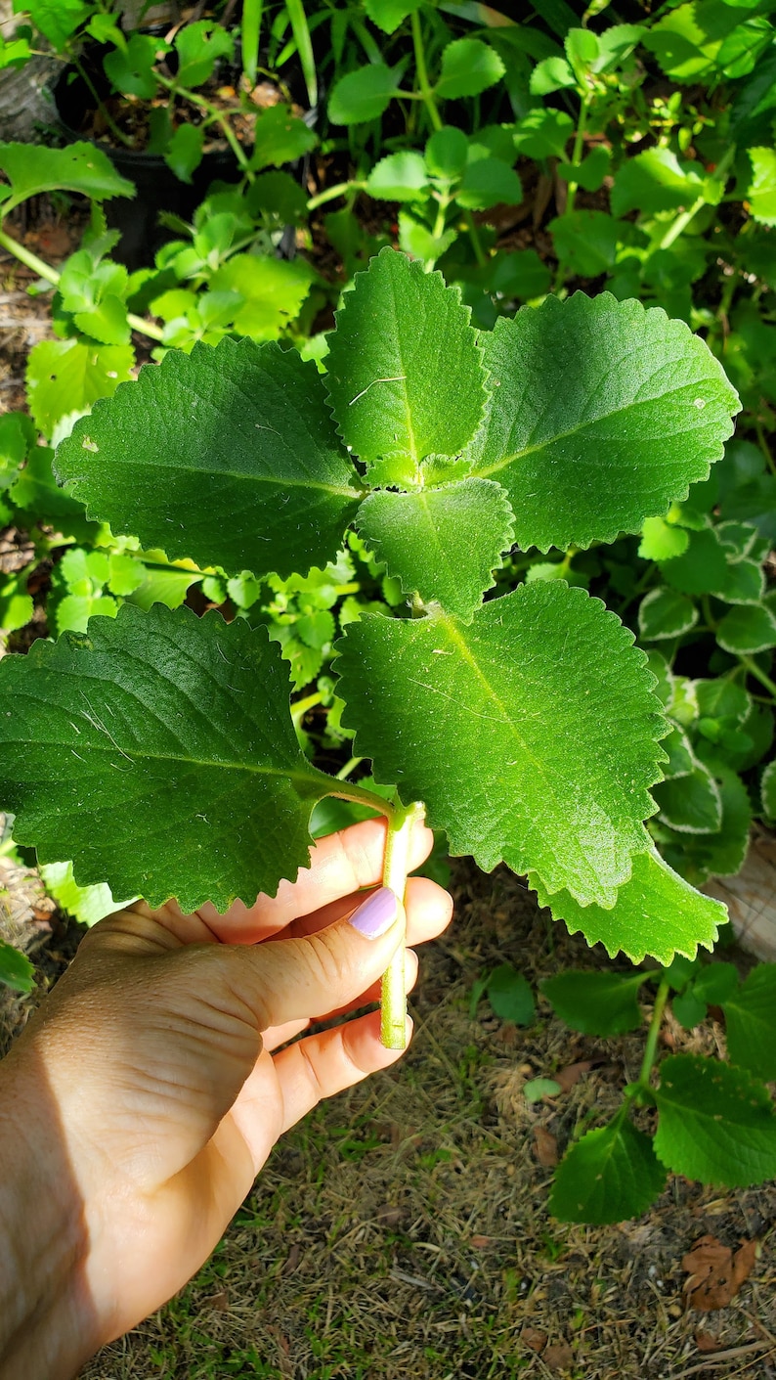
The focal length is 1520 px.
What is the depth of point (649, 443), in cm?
40.4
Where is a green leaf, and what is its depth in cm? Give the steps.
Location: (514, 731)
Edges: (363, 620), (647, 841)
Size in the image = √((647 − 363)² + (841 − 620)²) = 360 px
True size ≈ 9.0 cm
Depth = focal length × true size / size in the image = 1520 × 9.0 / 360 = 38.0 cm
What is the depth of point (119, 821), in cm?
38.9
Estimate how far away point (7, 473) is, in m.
0.573
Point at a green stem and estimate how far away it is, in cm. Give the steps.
Location: (397, 962)
Edges: (392, 1047), (403, 810)
Size in the image = √((403 − 392)² + (1047 − 810)²) = 237 px
True size ≈ 7.0 cm
Depth = focal length × true size / size in the image = 1520 × 7.0 / 237 = 44.9 cm
